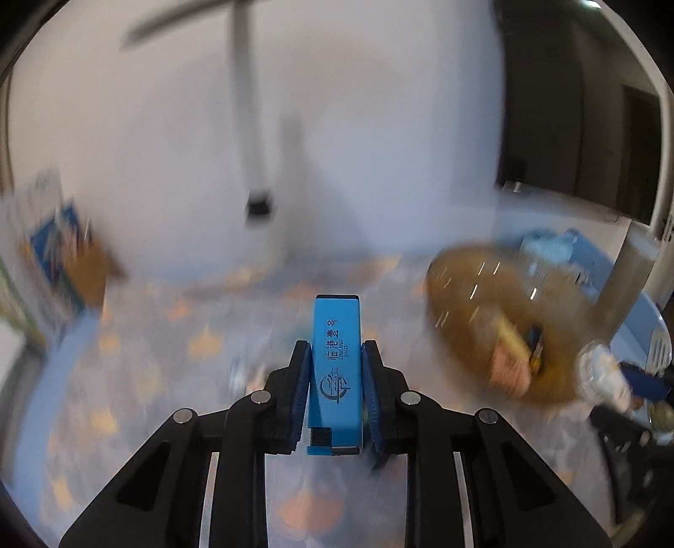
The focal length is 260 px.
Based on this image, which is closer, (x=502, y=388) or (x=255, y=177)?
(x=502, y=388)

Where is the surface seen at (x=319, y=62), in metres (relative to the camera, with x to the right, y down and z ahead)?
(-0.021, -0.310, 0.269)

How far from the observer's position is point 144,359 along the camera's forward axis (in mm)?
276

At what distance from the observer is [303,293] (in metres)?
0.35

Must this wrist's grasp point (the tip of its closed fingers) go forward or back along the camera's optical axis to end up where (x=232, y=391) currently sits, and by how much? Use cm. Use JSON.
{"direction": "forward", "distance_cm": 12.0}

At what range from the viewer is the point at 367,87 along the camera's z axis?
0.978 feet

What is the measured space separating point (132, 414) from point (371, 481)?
0.906 feet

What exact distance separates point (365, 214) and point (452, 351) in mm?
261

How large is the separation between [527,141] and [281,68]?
37.1 centimetres

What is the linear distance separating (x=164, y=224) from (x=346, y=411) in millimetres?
440

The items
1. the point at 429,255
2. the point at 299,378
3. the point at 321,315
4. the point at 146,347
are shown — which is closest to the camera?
the point at 299,378

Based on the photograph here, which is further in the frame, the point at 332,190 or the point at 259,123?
the point at 332,190

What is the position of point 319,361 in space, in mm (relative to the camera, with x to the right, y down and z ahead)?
(-7, 37, 118)

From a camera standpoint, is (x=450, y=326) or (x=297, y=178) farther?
(x=297, y=178)

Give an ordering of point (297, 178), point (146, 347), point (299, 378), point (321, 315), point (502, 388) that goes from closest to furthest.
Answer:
point (299, 378), point (321, 315), point (502, 388), point (146, 347), point (297, 178)

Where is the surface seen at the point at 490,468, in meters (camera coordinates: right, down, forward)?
(0.041, 0.049, 0.045)

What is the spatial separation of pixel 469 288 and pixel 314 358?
275mm

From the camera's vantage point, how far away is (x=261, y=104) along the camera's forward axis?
0.978 feet

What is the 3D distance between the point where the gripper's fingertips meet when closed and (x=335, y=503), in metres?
0.15

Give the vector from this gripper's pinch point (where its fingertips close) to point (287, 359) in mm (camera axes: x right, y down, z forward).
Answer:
(-53, 53, 153)

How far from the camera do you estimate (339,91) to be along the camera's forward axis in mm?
300

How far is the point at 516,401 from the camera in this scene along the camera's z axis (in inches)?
8.36

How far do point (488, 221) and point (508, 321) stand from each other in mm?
247

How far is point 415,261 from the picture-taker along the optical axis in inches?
16.07

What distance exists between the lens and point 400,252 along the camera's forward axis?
0.47m

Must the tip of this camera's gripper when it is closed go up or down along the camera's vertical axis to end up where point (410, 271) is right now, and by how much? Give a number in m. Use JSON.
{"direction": "up", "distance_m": 0.052}

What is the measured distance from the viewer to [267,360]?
281 millimetres
